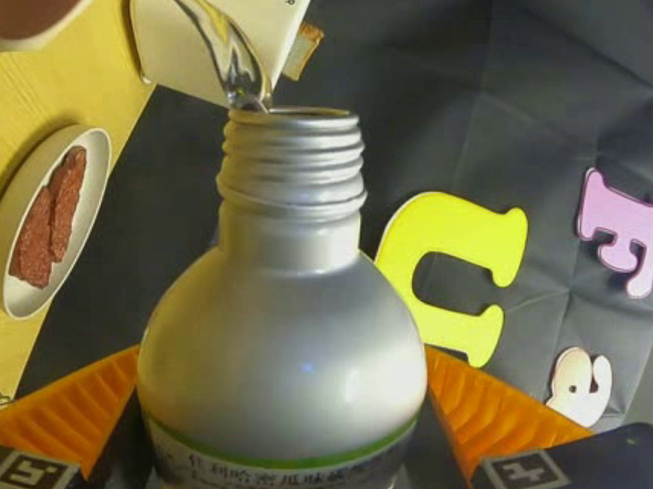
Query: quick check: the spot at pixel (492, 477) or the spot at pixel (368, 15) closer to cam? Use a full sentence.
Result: Of the spot at pixel (368, 15) and the spot at pixel (492, 477), the one nearer the lens is the spot at pixel (492, 477).
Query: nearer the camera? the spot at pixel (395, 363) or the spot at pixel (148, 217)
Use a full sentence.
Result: Of the spot at pixel (148, 217) and the spot at pixel (395, 363), the one nearer the lens is the spot at pixel (395, 363).
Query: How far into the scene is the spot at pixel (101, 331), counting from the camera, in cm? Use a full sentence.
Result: The estimated depth of the spot at pixel (101, 331) from the camera is 61.6 centimetres.
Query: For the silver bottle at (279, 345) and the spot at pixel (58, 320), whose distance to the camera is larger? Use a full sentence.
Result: Measured from the camera, the farther of the silver bottle at (279, 345) and the spot at pixel (58, 320) is the spot at pixel (58, 320).
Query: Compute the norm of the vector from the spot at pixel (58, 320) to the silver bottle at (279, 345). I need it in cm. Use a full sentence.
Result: Measured point to point, the spot at pixel (58, 320) and the silver bottle at (279, 345) are 62.1 centimetres apart.
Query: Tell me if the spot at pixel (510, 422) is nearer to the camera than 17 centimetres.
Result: yes
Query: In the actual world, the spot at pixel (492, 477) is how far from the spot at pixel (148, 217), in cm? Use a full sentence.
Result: The real-world distance between the spot at pixel (492, 477) and the spot at pixel (148, 217) is approximately 63.1 centimetres.
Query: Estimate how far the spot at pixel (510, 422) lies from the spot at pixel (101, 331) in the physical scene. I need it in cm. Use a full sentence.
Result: In the real scene, the spot at pixel (101, 331) and the spot at pixel (510, 422) are separated by 62.1 centimetres, point to point.
